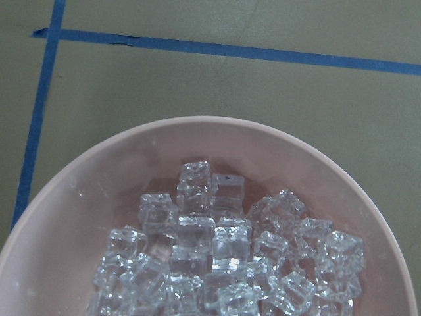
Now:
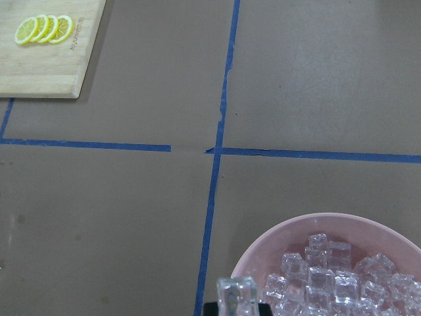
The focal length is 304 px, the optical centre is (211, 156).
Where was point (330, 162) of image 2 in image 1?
[228, 60]
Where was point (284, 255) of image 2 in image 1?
[144, 196]
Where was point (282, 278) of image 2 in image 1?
[134, 233]
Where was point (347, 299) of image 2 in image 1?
[232, 261]
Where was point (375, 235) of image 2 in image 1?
[282, 158]
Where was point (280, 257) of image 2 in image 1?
[137, 199]
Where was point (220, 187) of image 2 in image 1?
[55, 94]
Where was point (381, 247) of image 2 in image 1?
[289, 180]
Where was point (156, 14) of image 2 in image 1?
out of view
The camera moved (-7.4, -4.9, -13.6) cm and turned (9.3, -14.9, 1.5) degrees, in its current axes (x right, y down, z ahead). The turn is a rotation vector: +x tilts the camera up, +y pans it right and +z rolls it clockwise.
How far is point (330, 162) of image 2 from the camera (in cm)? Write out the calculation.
In image 1: (228, 60)
Lens distortion: small
With the camera's turn undone = (228, 60) rotated by (-9.3, 14.9, -1.5) degrees = (306, 108)
Disparity in y = 108 − 162 = -54 px
Pixels from centre = 108 − 156 = -48 px
Depth = (focal length × move down − pixels from centre × move ahead) / disparity = (304 × (-4.9) − (-48) × (-13.6)) / (-54) = (-1489.6 − 652.8) / (-54) = -2142.4 / (-54) = 39.7 cm
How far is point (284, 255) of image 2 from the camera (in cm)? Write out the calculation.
In image 1: (144, 196)
Lens distortion: small
With the camera's turn undone = (144, 196) rotated by (-9.3, 14.9, -1.5) degrees = (225, 247)
Disparity in x = 225 − 284 = -59 px
Pixels from centre = 225 − 211 = 14 px
Depth = (focal length × move right − pixels from centre × move ahead) / disparity = (304 × (-7.4) − 14 × (-13.6)) / (-59) = (-2249.6 − (-190.4)) / (-59) = -2059.2 / (-59) = 34.9 cm
